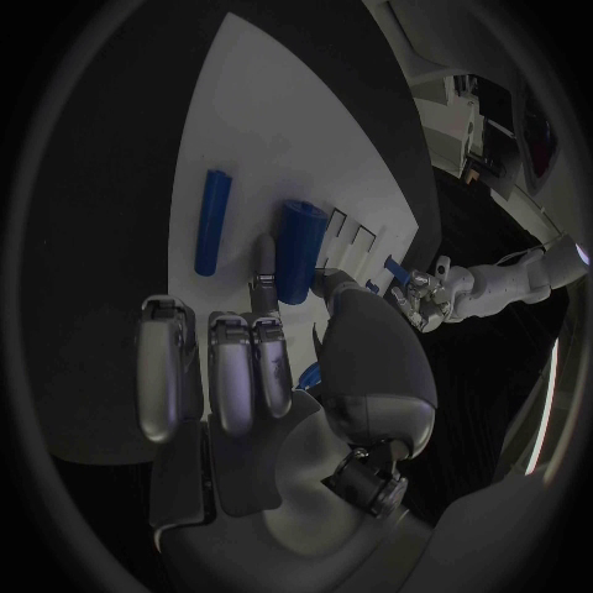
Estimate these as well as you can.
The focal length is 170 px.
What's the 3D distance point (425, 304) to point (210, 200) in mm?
376
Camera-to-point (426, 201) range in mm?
246
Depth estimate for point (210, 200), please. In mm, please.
76
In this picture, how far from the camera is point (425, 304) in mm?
275
